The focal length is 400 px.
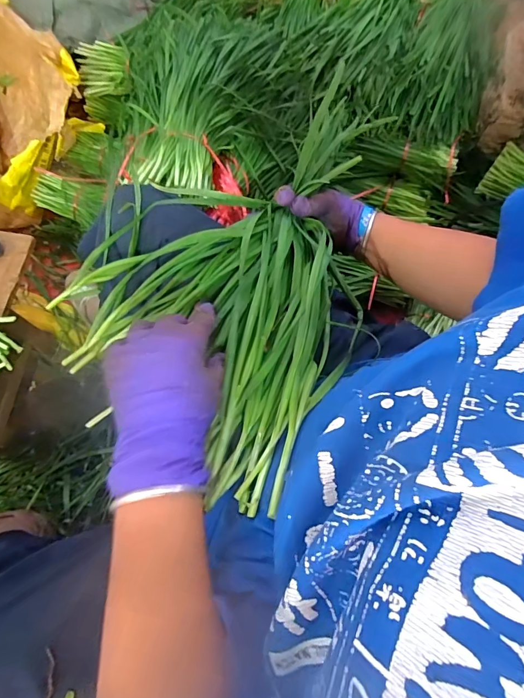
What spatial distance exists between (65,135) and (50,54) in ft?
0.52

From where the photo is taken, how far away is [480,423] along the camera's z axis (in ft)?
0.61

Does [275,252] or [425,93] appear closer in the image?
[275,252]

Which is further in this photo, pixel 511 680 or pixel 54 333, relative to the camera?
pixel 54 333

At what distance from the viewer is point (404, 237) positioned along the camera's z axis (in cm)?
44.1

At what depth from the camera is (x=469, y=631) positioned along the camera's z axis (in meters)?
0.15

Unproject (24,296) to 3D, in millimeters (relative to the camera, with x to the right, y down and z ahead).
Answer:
(-551, -127, 922)

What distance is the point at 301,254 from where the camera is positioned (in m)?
0.42

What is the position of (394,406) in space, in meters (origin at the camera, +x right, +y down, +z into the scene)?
(0.078, 0.033, 0.239)

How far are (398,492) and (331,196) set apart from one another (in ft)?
1.18

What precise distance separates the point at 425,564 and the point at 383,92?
2.798 ft

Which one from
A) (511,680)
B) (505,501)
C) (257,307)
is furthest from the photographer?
(257,307)

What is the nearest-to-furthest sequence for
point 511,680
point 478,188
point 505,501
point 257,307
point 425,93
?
point 511,680 < point 505,501 < point 257,307 < point 425,93 < point 478,188

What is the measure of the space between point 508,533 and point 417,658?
0.06m

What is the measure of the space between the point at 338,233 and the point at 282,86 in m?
0.44

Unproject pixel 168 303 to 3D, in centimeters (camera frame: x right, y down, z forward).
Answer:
(-9.9, -5.0, 42.2)

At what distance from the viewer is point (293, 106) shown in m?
0.73

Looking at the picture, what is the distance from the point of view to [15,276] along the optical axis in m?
0.63

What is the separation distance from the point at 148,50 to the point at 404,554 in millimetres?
927

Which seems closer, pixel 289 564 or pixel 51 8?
pixel 289 564

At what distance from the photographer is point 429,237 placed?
42.7 cm

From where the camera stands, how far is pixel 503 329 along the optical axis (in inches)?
7.60

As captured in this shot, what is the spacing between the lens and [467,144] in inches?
32.23
